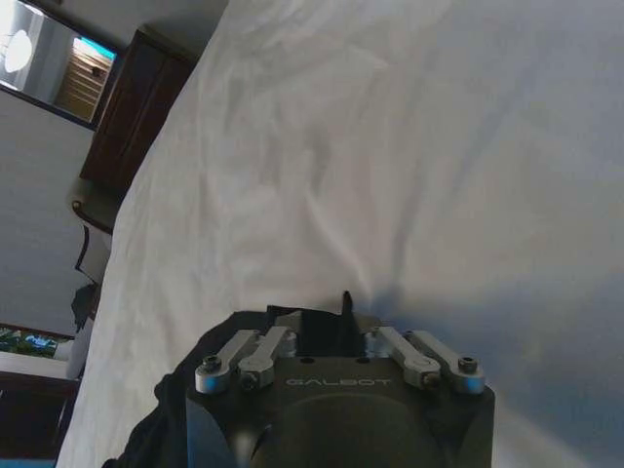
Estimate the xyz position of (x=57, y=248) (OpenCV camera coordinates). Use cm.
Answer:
(-231.7, 10.3, 350.1)

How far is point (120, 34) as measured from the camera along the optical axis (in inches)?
109.81

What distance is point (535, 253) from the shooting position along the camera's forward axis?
14.2 centimetres

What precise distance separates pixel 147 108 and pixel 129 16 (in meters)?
0.73

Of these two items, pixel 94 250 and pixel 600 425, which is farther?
pixel 94 250

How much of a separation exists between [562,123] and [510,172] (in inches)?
1.00

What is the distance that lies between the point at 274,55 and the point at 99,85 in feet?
9.78

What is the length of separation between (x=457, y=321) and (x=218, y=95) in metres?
0.58

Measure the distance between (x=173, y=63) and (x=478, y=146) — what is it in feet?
9.23

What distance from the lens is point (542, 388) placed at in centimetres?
12.7

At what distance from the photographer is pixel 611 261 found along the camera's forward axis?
0.12 meters

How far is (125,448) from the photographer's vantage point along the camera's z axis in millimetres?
486

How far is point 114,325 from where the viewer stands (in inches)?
30.51

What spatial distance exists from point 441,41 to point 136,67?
9.095 ft

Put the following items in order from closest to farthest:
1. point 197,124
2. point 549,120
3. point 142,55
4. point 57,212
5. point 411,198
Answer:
1. point 549,120
2. point 411,198
3. point 197,124
4. point 142,55
5. point 57,212

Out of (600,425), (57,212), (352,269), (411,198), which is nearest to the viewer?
(600,425)

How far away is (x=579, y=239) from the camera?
131mm

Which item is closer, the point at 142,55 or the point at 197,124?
the point at 197,124

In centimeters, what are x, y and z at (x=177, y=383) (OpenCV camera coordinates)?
(-13.8, 15.6, 40.4)

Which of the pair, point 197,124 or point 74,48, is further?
point 74,48

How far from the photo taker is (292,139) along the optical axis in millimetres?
371

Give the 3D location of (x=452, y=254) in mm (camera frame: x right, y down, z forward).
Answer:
(66, 8, 173)

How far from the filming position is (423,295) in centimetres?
18.1
